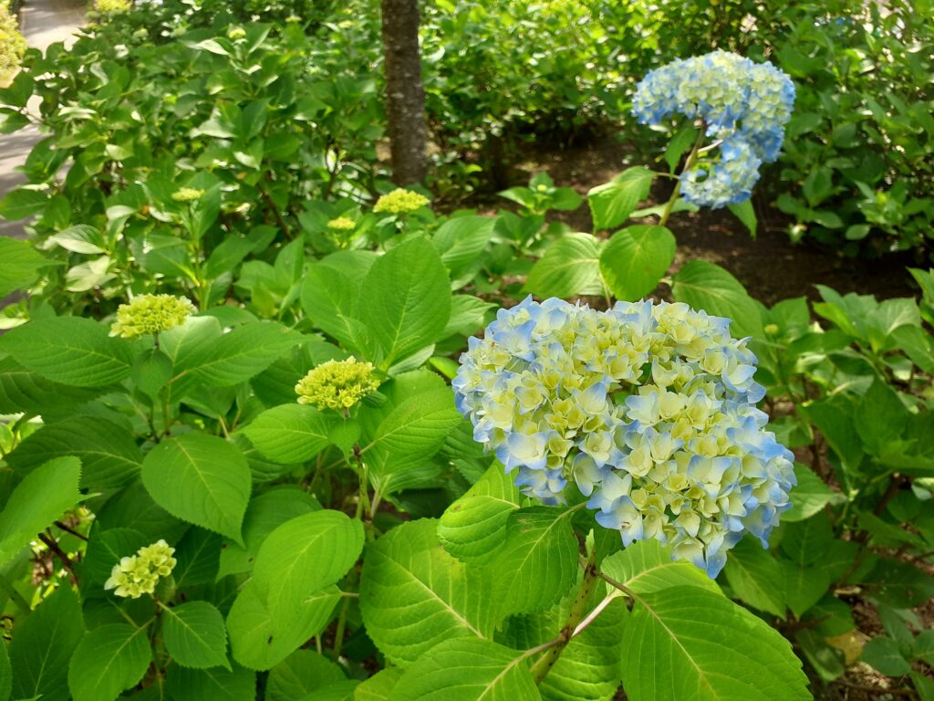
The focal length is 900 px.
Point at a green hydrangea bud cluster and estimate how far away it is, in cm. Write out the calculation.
Location: (150, 315)
Opposite edges: (110, 326), (192, 305)
Size in the image = sqrt((192 - 110)**2 + (326 - 305)**2) = 85 px
Actual size ~ 6.1 cm
Distance from the camera = focal length * actual size / size in the image = 900 * 6.1 / 85 = 64.6 cm
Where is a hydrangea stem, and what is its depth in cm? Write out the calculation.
Location: (569, 624)
Opposite edges: (537, 684), (596, 567)
Size in the image = sqrt((596 - 537)**2 + (684 - 567)**2) = 131 px
Actual size ~ 7.7 cm
Distance from the camera = focal length * actual size / size in the image = 900 * 7.7 / 131 = 52.9 cm
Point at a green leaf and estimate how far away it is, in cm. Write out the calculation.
Location: (420, 593)
Opposite edges: (368, 549), (487, 636)
Size in the image = sqrt((487 - 368)**2 + (636 - 549)**2) = 147 px
Actual size ~ 9.5 cm
Distance from the camera = focal length * actual size / size in the image = 900 * 9.5 / 147 = 58.2 cm
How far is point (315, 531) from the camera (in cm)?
55.6
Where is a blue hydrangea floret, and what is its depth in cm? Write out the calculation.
Location: (632, 421)
Opposite edges: (470, 340), (789, 505)
Size in the image = sqrt((789 - 470)**2 + (505 - 340)**2) = 359 px
Actual size ~ 19.0 cm
Distance from the camera = focal length * actual size / size in the image = 900 * 19.0 / 359 = 47.6 cm
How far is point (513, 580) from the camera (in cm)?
48.5
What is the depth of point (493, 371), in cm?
51.8
